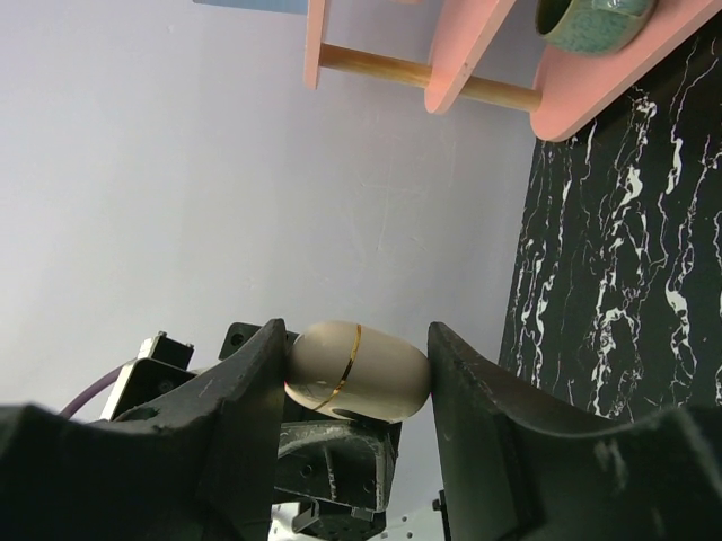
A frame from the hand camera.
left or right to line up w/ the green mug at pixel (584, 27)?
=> right
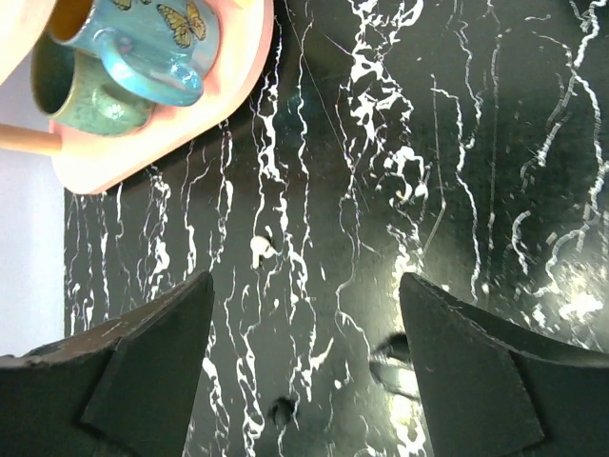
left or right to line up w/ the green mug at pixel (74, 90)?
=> left
